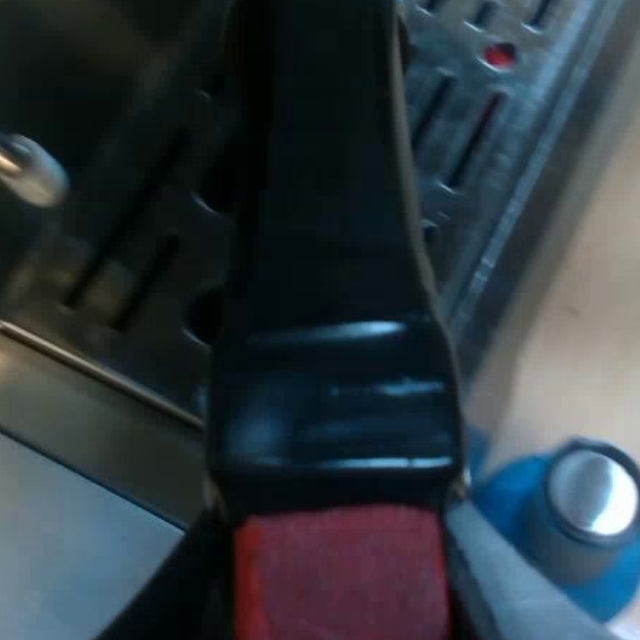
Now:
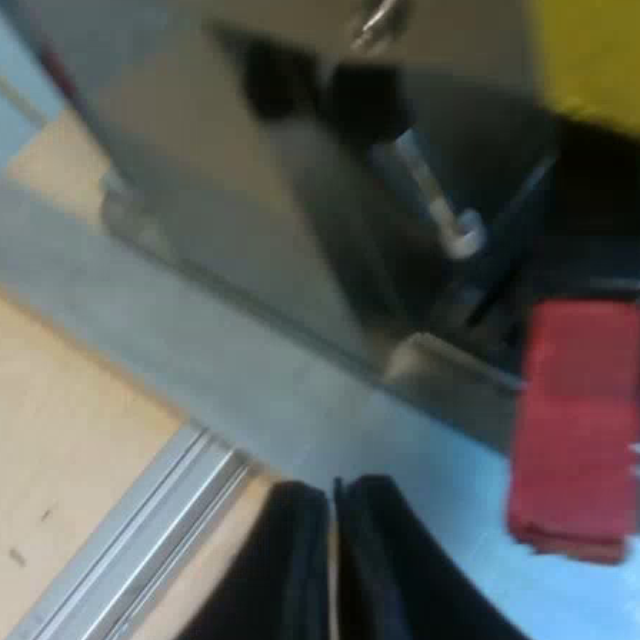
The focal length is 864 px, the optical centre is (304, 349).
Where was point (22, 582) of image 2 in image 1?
out of view
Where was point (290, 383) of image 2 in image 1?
out of view
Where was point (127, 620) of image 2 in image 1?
out of view
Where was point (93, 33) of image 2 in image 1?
out of view
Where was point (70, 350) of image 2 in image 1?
out of view
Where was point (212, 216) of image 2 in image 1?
out of view
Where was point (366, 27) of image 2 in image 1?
out of view
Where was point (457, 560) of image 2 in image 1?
on the gripper
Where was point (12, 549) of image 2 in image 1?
out of view
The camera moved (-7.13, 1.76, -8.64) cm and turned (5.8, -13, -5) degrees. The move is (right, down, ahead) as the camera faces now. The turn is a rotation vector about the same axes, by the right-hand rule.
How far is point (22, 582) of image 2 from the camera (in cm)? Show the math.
In image 1: out of view, so can't triangulate
Depth ≈ 38.8 cm
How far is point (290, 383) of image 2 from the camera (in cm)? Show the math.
In image 1: out of view, so can't triangulate
Depth ≈ 34.8 cm
